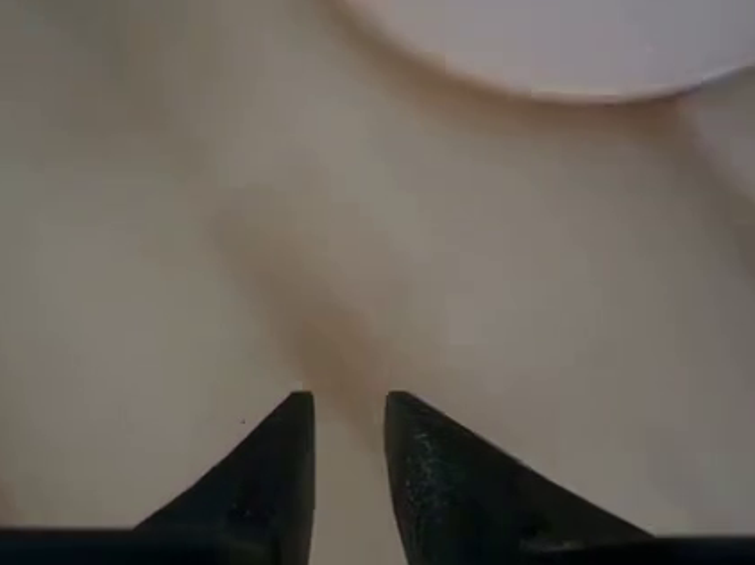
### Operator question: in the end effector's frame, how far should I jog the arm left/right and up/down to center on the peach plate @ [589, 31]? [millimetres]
right: 78 millimetres and up: 80 millimetres

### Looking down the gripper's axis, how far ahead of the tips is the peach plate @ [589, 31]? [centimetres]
10.5 centimetres

